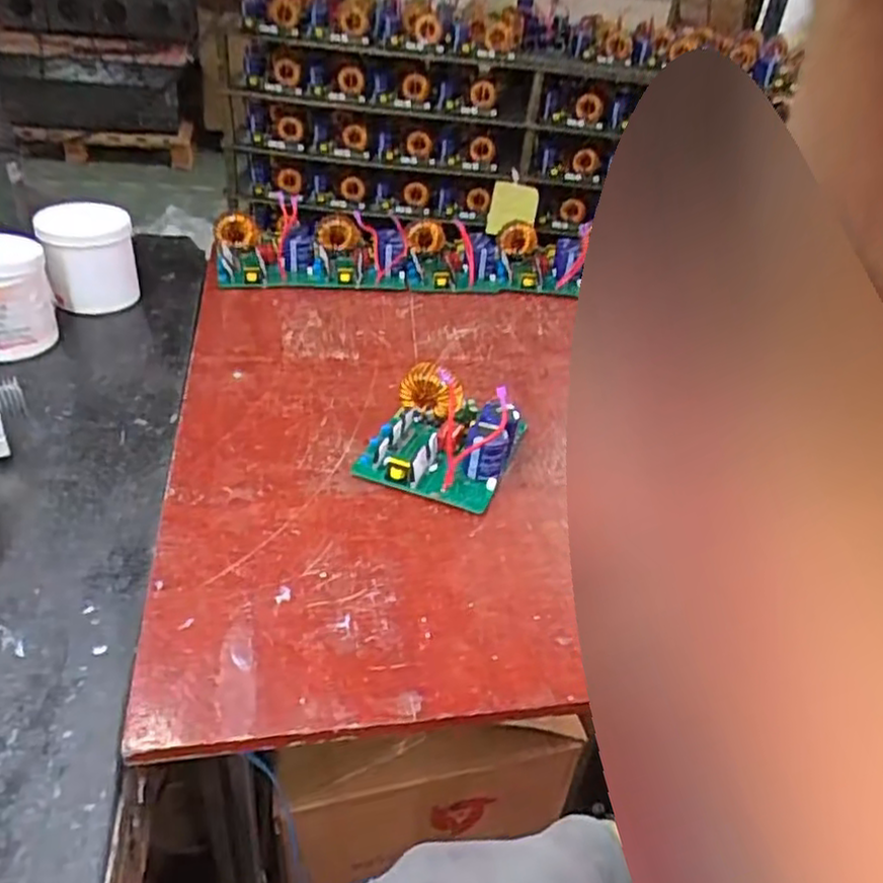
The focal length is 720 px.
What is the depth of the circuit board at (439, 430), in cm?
64.9
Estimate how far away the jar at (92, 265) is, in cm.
83.9
